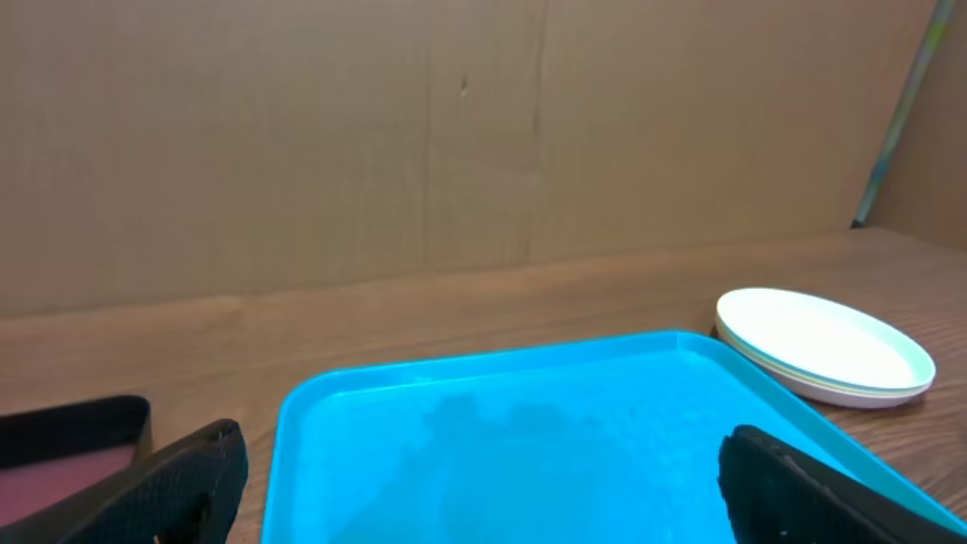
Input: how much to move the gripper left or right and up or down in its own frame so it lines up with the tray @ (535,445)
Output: Right: 3.7 cm, then down: 20.5 cm.
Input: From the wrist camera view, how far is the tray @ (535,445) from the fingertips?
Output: 29.1 cm.
